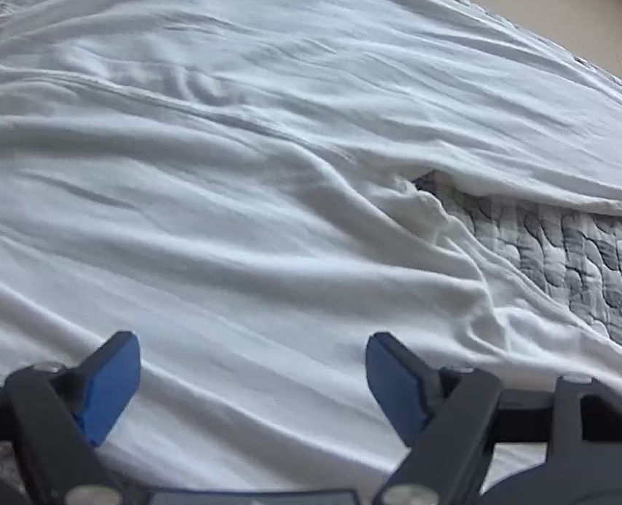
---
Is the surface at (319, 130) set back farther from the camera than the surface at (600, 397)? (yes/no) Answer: Yes
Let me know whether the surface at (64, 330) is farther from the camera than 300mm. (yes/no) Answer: No
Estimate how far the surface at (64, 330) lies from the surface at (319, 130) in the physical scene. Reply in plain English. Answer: About 138mm.
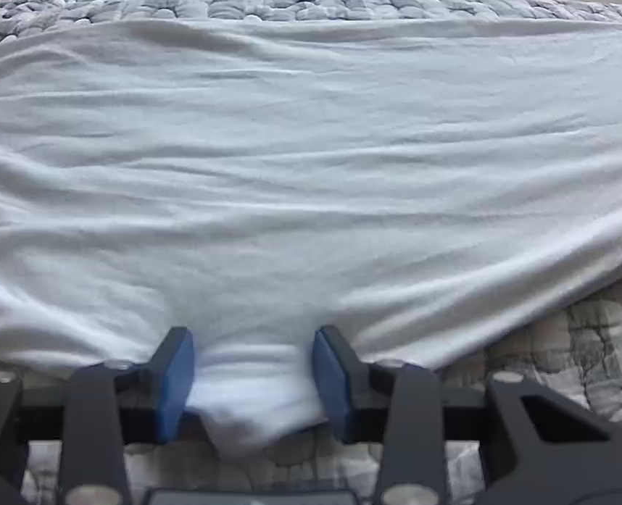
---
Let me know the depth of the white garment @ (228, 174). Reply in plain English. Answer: 195mm, roughly.
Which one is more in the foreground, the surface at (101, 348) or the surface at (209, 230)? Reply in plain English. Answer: The surface at (101, 348), by the look of it.
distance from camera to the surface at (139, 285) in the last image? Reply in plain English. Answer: The surface at (139, 285) in the last image sits about 167mm away.
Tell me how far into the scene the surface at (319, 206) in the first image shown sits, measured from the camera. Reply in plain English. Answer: Approximately 219mm.
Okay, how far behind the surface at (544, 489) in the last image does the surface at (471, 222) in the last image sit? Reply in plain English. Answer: Estimated 129mm.
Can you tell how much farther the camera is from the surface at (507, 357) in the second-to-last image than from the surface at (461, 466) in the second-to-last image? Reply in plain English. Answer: Just about 149mm.
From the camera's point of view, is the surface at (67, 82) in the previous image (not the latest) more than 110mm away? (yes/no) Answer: Yes
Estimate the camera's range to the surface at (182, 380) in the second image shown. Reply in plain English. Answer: Close to 124mm.
